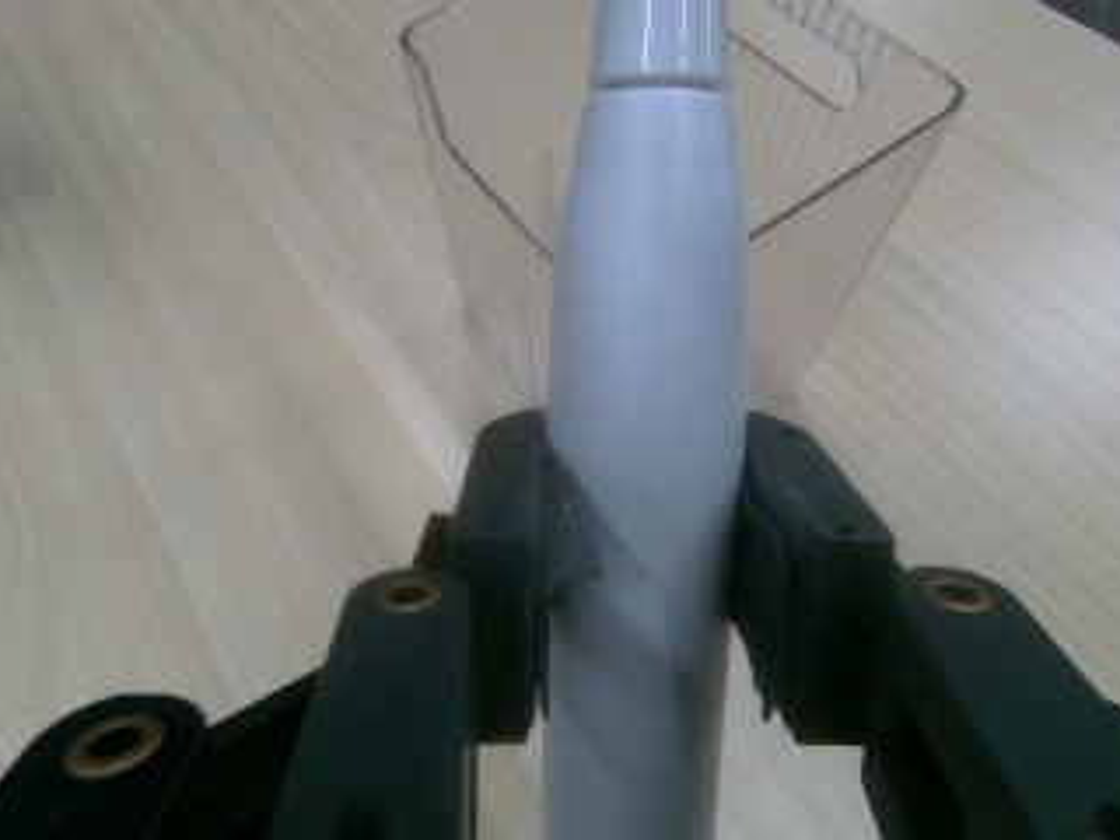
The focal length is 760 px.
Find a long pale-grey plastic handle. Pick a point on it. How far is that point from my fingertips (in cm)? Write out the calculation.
Where the fingertips would meet: pixel (625, 478), depth ~ 11.2 cm
Long pale-grey plastic handle: pixel (642, 351), depth ~ 8.3 cm
Ahead = object depth - fingertip depth = 8.3 - 11.2 = -2.9 cm
Right of the fingertips ~ 0.0 cm
Down from the fingertips ~ -1.6 cm
Straight-line distance = sqrt(ahead**2 + right**2 + down**2) = sqrt((-2.9)**2 + 0.0**2 + (-1.6)**2) = 3.3 cm
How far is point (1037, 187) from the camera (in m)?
0.327
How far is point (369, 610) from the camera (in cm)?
6.6
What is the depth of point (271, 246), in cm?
29.8
